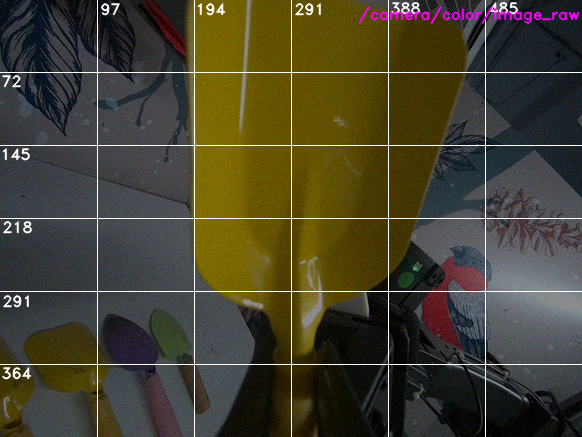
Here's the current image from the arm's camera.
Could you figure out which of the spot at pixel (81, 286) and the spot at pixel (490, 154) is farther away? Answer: the spot at pixel (490, 154)
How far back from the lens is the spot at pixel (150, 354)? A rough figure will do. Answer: 38 centimeters
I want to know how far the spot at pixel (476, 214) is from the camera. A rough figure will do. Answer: 68 centimeters
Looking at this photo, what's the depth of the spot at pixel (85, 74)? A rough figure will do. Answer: 43 centimeters
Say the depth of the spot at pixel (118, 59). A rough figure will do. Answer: 44 centimeters
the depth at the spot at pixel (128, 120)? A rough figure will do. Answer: 54 centimeters
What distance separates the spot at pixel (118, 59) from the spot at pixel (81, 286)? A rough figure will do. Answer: 37 centimeters
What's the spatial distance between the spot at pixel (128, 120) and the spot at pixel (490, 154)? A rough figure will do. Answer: 94 centimeters
